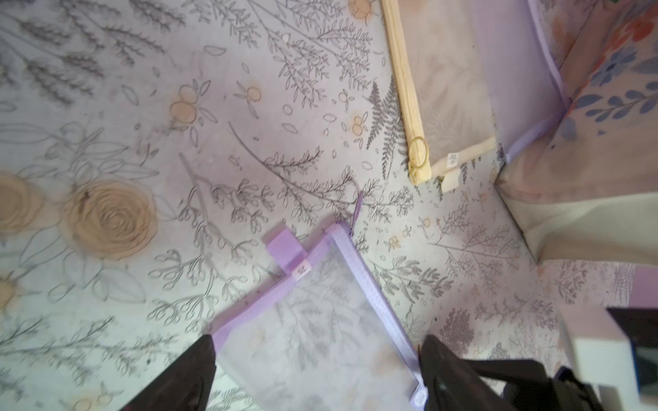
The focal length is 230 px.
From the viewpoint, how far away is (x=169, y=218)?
13.1 centimetres

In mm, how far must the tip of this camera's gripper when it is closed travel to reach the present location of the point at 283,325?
76

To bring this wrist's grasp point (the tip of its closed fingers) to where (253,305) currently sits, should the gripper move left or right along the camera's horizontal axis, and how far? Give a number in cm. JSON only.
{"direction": "left", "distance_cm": 4.5}

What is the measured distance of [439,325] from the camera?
0.230 meters

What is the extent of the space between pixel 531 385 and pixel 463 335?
0.283 feet

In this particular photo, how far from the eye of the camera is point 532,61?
266 mm

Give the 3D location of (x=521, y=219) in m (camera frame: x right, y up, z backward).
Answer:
(0.225, -0.007, -0.259)

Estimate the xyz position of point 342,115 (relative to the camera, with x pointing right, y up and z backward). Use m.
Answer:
(0.016, 0.068, -0.171)

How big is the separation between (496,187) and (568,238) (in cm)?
8.7

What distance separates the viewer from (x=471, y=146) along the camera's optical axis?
8.90 inches

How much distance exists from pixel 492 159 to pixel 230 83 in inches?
10.50

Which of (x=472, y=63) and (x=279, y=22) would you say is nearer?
(x=279, y=22)

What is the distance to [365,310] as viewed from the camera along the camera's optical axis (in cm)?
19.0

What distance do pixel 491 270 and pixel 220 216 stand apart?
28.8cm

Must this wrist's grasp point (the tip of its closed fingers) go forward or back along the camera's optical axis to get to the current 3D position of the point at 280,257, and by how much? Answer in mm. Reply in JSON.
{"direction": "forward", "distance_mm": 63}

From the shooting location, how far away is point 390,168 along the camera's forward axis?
0.632ft

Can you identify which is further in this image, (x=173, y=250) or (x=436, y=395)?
(x=173, y=250)

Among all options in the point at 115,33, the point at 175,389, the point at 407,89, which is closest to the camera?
the point at 175,389

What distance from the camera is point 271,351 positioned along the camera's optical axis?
0.160m

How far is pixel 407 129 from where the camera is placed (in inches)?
7.52

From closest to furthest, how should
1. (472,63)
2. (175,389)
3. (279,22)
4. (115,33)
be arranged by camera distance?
(175,389) < (115,33) < (279,22) < (472,63)

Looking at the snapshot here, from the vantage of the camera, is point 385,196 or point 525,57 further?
point 525,57

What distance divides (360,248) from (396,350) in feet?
0.324

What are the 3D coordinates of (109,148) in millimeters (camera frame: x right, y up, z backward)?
(-109, 31, -118)

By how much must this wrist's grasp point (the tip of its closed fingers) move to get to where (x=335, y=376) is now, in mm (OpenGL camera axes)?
(11, -71, -87)

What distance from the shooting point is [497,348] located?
27.5 centimetres

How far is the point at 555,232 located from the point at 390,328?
8.30 inches
